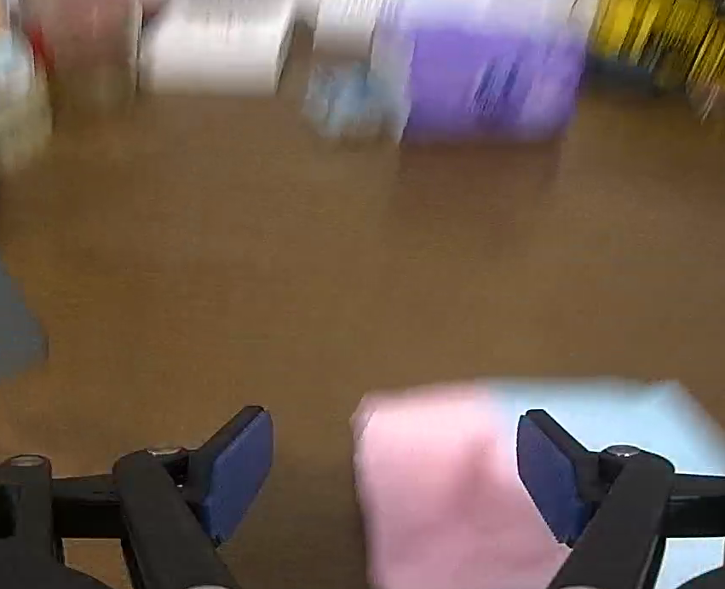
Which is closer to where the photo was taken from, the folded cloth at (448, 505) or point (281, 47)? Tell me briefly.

Looks like the folded cloth at (448, 505).

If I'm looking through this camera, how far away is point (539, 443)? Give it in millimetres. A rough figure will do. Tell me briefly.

127 millimetres from the camera.

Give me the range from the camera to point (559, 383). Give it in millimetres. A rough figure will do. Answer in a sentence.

It's about 300 millimetres away.

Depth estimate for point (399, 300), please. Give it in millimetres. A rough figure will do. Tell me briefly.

336 millimetres, roughly.

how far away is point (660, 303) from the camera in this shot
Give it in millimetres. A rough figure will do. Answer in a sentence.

It's roughly 348 millimetres from the lens.

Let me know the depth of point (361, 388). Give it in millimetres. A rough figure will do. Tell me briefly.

Looks like 291 millimetres.

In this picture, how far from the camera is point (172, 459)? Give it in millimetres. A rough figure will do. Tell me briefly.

109 millimetres, roughly.

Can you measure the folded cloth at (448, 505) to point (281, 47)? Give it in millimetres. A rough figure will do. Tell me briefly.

Approximately 426 millimetres.

